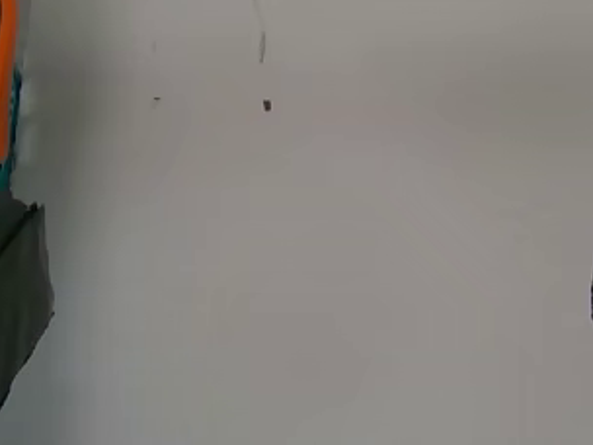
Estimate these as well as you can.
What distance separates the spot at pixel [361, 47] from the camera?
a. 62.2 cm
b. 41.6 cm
b
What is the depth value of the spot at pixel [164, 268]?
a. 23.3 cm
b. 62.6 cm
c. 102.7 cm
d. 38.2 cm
d
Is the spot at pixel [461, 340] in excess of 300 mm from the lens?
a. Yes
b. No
a
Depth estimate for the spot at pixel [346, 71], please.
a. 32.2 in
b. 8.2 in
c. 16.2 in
c
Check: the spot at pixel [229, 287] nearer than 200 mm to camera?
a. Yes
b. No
b
